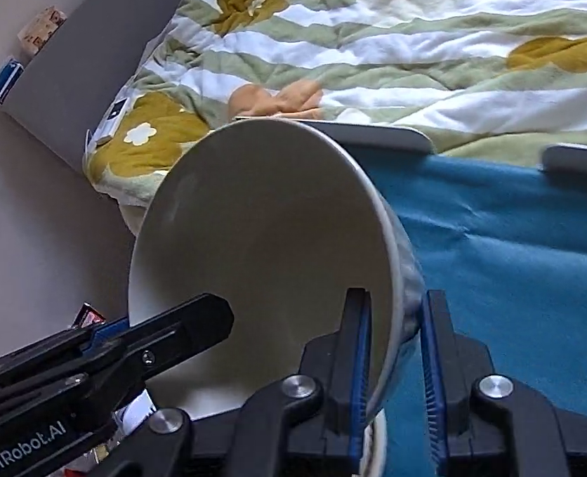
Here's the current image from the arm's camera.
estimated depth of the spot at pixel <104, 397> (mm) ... 110
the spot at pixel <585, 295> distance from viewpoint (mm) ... 249
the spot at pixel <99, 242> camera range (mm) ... 1301
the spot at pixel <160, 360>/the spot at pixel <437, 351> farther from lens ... spot at pixel <160, 360>
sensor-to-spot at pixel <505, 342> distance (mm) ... 271
